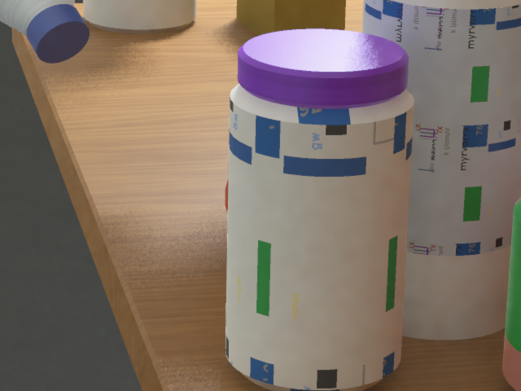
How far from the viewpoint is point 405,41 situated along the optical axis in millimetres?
800

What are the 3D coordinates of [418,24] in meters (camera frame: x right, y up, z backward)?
(0.066, 0.071, -0.795)

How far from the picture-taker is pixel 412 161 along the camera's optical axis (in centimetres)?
81.5

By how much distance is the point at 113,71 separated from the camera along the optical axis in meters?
1.231

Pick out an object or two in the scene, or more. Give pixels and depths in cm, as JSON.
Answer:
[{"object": "jar", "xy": [317, 209], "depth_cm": 74.8}]

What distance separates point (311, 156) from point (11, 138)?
2.915 metres

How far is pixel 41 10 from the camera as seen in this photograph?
974 mm

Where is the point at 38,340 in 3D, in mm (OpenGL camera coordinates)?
(-320, -208, -2740)

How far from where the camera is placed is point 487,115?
80.7cm

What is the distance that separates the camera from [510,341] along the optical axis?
780mm

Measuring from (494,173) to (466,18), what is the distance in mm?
72

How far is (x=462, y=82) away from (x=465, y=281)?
9.1 cm

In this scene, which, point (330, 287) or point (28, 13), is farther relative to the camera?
point (28, 13)

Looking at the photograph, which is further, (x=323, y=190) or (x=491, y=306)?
(x=491, y=306)

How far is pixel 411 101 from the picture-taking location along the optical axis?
30.13 inches

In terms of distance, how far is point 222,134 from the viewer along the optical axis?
111.0 centimetres

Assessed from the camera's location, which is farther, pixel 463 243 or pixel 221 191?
pixel 221 191

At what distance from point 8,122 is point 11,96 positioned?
0.176m
